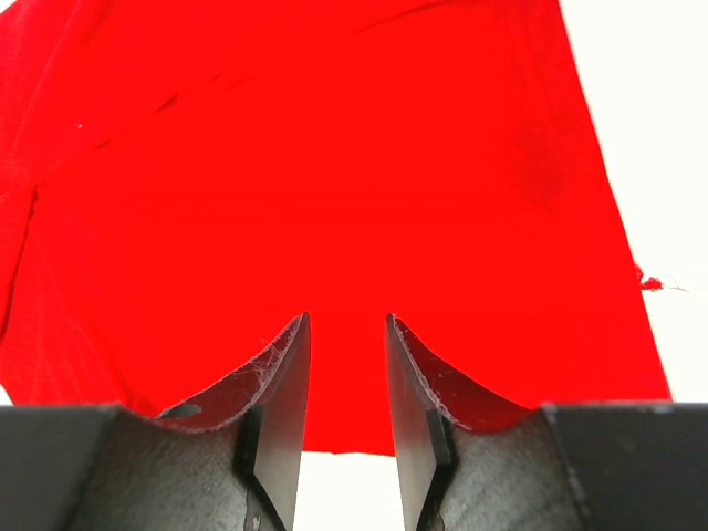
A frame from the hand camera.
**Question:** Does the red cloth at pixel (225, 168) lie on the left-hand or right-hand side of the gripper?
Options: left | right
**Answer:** left

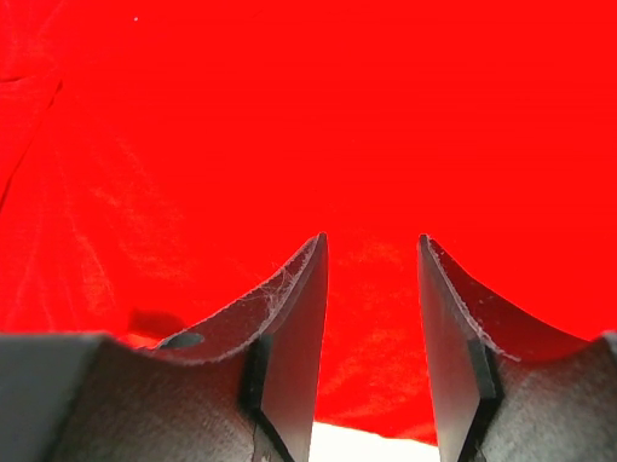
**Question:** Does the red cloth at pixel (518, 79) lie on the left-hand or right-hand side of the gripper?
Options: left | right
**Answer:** right

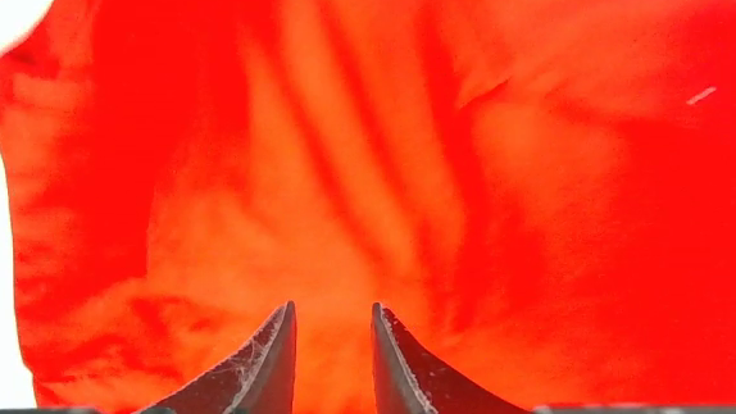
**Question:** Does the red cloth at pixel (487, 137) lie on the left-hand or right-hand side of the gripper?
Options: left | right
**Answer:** right

